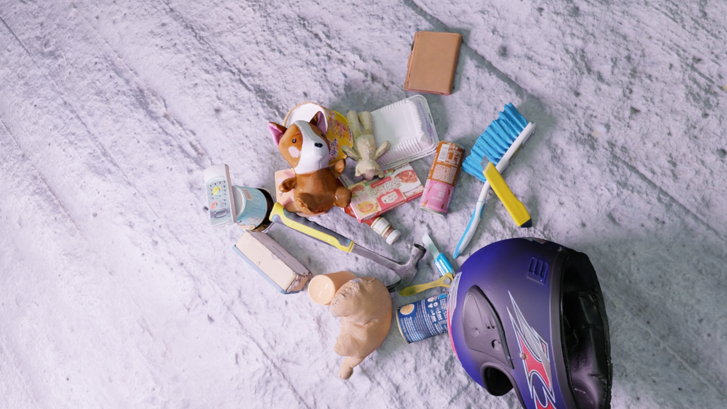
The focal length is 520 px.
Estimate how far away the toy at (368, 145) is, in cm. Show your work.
Endpoints: (365, 110), (365, 180)
True size ~ 14.1 cm
Size in the image = 180 - 110 = 70 px
Distance from the camera = focal length * true size / size in the image = 520 * 14.1 / 70 = 104.7 cm
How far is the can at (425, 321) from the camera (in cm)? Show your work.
Endpoints: (398, 326), (446, 311)
True size ~ 10.0 cm
Size in the image = sqrt((446 - 398)**2 + (326 - 311)**2) = 50 px
Distance from the camera = focal length * true size / size in the image = 520 * 10.0 / 50 = 104.0 cm
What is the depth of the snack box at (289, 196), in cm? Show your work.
Endpoints: (276, 171), (310, 216)
True size ~ 12.5 cm
Size in the image = sqrt((310 - 276)**2 + (216 - 171)**2) = 56 px
Distance from the camera = focal length * true size / size in the image = 520 * 12.5 / 56 = 116.1 cm
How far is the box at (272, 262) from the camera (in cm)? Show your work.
Endpoints: (242, 233), (303, 288)
True size ~ 18.0 cm
Size in the image = sqrt((303 - 242)**2 + (288 - 233)**2) = 82 px
Distance from the camera = focal length * true size / size in the image = 520 * 18.0 / 82 = 114.1 cm
